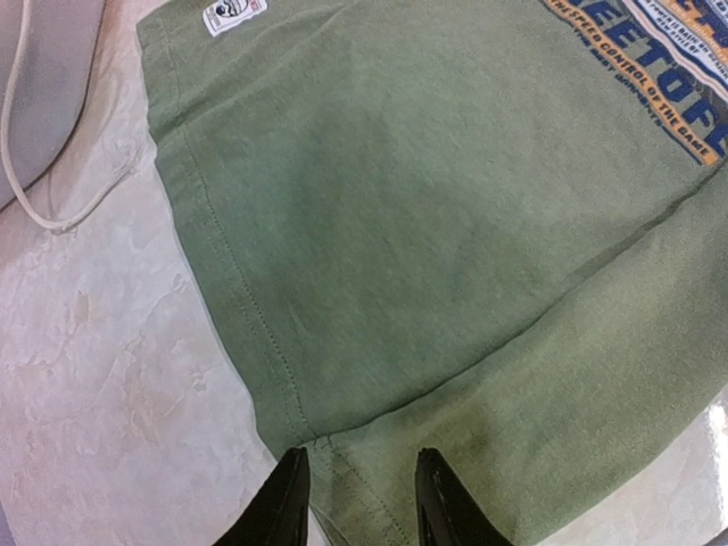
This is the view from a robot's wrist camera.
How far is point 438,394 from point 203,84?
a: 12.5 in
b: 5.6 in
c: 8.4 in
c: 8.4 in
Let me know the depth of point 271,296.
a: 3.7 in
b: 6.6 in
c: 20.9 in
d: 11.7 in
b: 6.6 in
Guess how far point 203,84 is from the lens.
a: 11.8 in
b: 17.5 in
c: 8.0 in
c: 8.0 in
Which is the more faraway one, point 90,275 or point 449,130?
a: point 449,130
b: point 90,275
b: point 90,275
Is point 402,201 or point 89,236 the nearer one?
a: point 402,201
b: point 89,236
a: point 402,201
